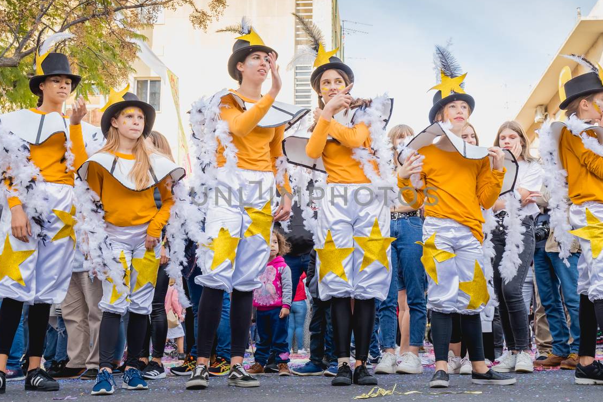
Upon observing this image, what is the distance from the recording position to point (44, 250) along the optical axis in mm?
4547

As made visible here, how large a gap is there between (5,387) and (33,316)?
1.55 ft

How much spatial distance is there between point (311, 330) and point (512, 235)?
6.10ft

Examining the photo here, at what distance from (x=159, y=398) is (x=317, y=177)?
198cm

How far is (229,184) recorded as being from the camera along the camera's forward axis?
4406 mm

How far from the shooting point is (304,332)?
481 inches

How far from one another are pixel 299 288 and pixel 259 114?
14.4 ft

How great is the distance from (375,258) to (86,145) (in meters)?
2.15

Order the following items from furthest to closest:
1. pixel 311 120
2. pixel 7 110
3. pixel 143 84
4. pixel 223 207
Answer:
pixel 143 84 > pixel 7 110 > pixel 311 120 > pixel 223 207

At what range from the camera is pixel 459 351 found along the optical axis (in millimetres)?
5720

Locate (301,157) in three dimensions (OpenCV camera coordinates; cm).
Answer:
(0, -30, 490)

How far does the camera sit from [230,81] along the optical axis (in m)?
28.2

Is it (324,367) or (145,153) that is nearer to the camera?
(145,153)

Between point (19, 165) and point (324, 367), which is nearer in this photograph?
point (19, 165)

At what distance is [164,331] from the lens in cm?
587

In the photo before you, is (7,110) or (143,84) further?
(143,84)

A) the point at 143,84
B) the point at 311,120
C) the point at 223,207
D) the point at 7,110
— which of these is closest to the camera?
the point at 223,207

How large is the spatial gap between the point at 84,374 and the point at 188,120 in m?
2.25

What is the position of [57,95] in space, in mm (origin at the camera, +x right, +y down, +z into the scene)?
(-1671, -723, 4813)

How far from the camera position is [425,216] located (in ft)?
15.0

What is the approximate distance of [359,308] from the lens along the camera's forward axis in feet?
15.0

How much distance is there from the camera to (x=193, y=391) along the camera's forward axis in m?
4.16

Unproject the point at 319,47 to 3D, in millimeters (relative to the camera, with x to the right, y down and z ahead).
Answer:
(130, -1112, 5046)
